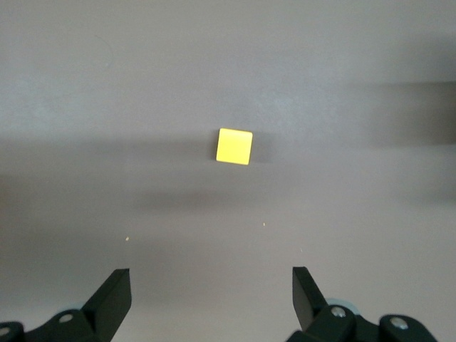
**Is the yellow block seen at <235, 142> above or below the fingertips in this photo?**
Above

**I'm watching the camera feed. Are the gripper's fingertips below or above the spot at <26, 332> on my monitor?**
Above

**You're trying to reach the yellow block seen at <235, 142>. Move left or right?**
Right

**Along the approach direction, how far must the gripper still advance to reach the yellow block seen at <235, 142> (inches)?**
Around 10.5 in

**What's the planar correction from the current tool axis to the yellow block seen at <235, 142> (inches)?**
Right: 0.9 in / up: 2.9 in

